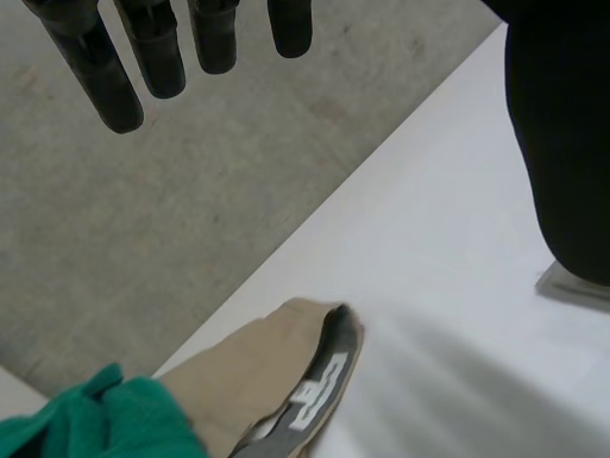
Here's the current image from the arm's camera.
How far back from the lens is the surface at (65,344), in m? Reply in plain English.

The surface at (65,344) has a depth from the camera of 0.679 metres.

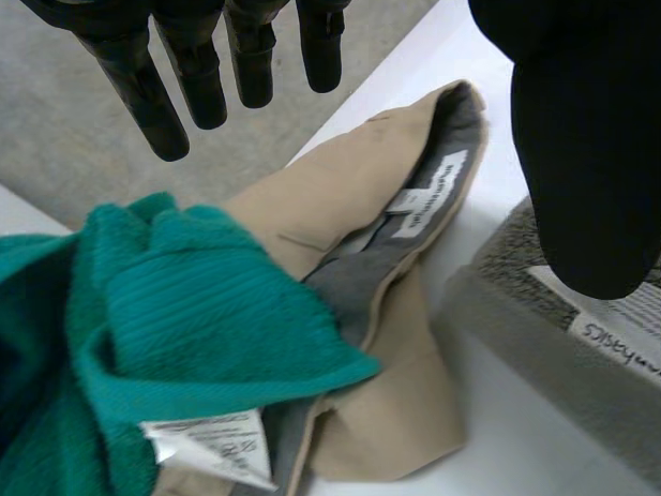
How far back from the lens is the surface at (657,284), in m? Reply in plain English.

The surface at (657,284) has a depth from the camera of 0.123 metres.

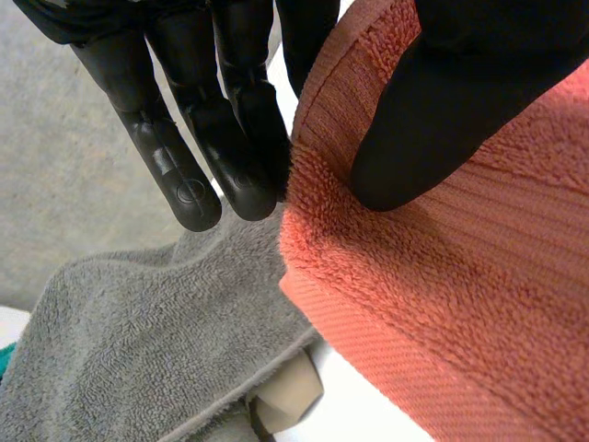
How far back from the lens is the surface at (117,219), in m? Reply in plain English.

The surface at (117,219) has a depth from the camera of 0.628 metres.

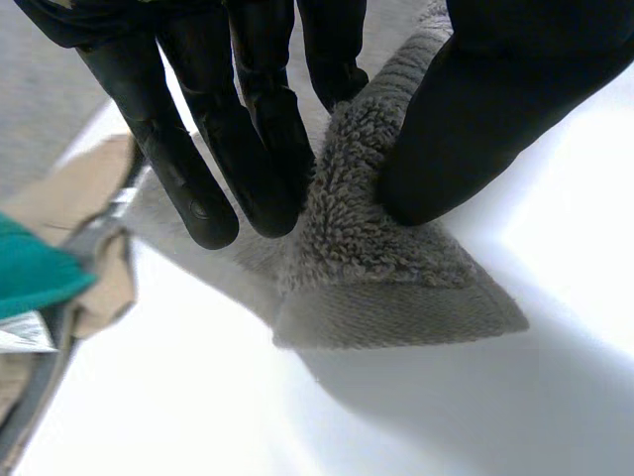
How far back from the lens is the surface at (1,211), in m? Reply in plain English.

The surface at (1,211) has a depth from the camera of 0.408 metres.

